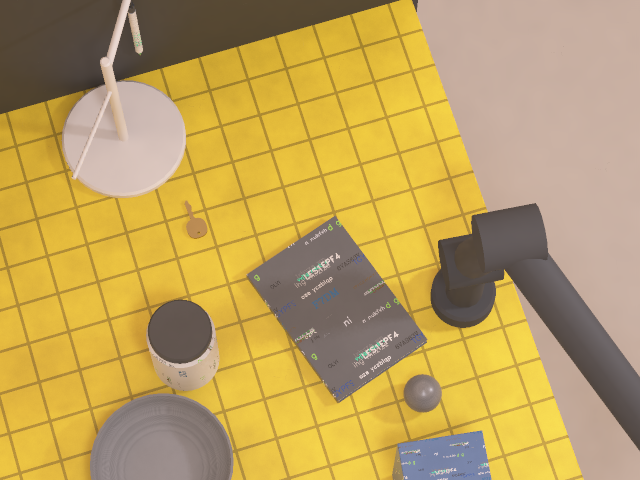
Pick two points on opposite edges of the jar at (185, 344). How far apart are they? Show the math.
Real size ≈ 7.9 cm
Edges: (150, 353), (215, 337)
Size in the image = √((215 − 150)² + (353 − 337)²) = 67 px
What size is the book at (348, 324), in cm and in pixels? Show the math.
Real size ≈ 19.6 cm
Edges: (291, 245), (383, 372)
Size in the image = √((383 − 291)² + (372 − 245)²) = 157 px
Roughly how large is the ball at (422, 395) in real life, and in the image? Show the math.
Real size ≈ 4.5 cm
Edges: (422, 374), (422, 412)
Size in the image = 412 − 374 = 38 px
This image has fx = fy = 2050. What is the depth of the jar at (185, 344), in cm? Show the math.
Distance = focal length × real size / size in the image = 2050 × 7.9 / 67 = 241.7 cm
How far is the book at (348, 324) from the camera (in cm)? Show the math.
Distance = focal length × real size / size in the image = 2050 × 19.6 / 157 = 255.9 cm
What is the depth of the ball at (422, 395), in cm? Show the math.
Distance = focal length × real size / size in the image = 2050 × 4.5 / 38 = 242.8 cm
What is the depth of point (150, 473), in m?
2.455
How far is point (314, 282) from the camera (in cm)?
252.1
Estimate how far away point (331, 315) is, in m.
2.508
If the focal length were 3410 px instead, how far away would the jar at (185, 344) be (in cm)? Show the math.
Distance = focal length × real size / size in the image = 3410 × 7.9 / 67 = 402.1 cm
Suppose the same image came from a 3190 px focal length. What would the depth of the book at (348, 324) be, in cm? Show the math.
Distance = focal length × real size / size in the image = 3190 × 19.6 / 157 = 398.2 cm
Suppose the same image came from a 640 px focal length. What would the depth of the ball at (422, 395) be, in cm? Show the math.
Distance = focal length × real size / size in the image = 640 × 4.5 / 38 = 75.8 cm
